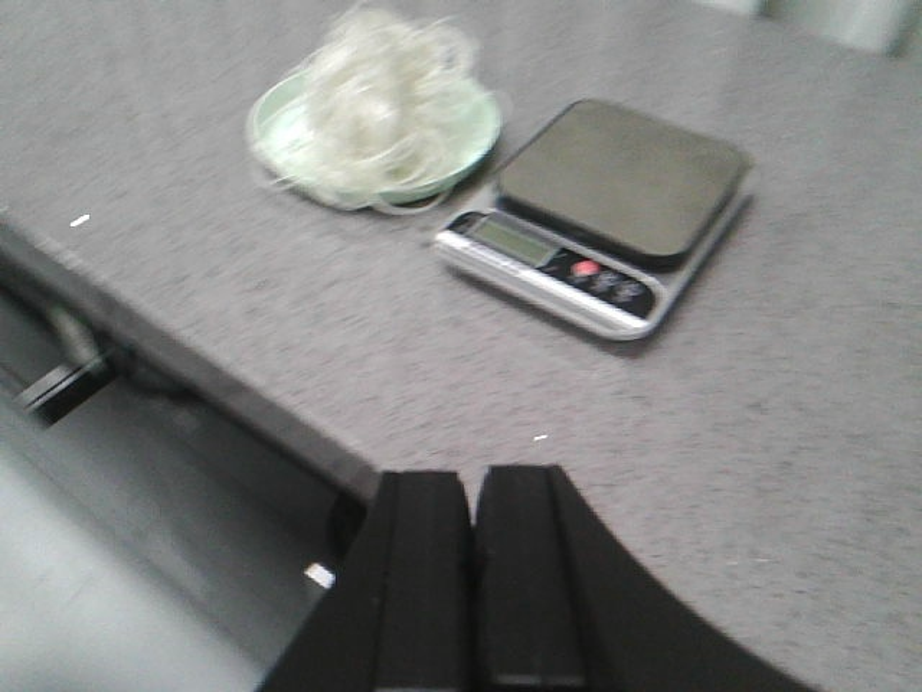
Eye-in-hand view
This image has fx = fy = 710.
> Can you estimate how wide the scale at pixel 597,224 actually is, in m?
Close to 0.144m.
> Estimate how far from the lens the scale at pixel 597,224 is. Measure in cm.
About 43.6cm.
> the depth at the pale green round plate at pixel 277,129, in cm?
Somewhere near 54.4cm.
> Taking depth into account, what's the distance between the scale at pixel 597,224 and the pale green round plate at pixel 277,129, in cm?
They're about 26.3cm apart.
